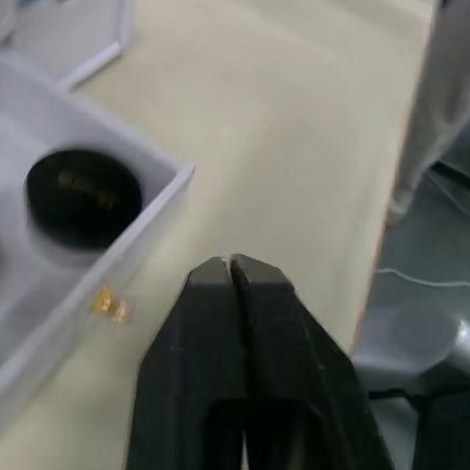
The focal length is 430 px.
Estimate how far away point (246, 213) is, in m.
0.276
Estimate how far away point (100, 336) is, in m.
0.201
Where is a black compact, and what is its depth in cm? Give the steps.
Position in the image: (83, 194)
Edge pixels: (27, 199), (141, 199)
Size in pixels = 141 - 27 = 114 px
True size ≈ 5.0 cm
Depth = focal length · true size / size in pixels = 430 · 5.0 / 114 = 18.9 cm
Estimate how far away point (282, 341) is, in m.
0.064
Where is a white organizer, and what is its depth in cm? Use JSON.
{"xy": [95, 32], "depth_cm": 28.7}
